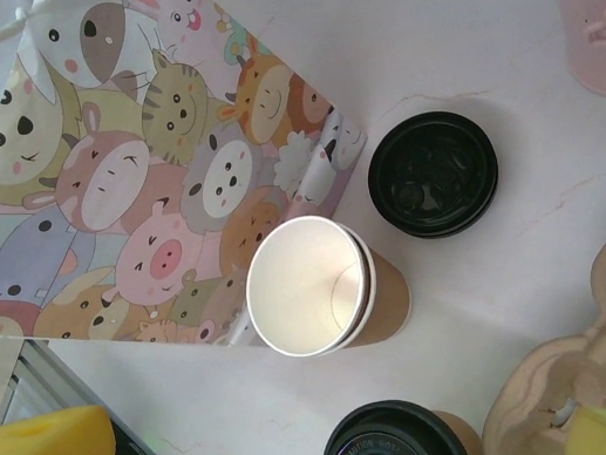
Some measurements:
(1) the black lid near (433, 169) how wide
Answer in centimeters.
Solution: around 8.9 cm
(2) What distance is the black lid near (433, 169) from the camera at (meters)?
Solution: around 0.340 m
